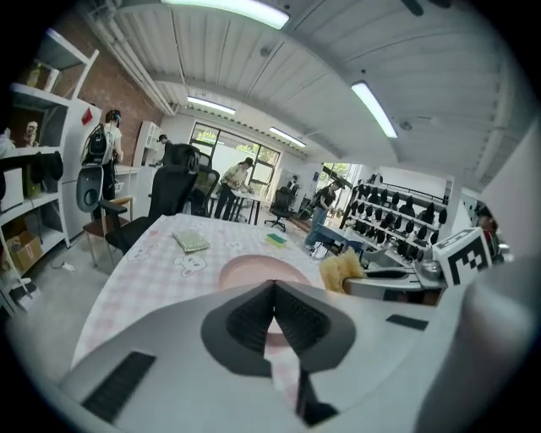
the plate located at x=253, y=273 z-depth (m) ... 0.34
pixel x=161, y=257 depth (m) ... 0.27
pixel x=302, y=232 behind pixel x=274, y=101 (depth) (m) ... 1.59
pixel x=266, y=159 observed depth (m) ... 4.76
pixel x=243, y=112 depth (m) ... 3.04
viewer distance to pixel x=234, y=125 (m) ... 3.85
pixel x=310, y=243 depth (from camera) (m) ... 2.70
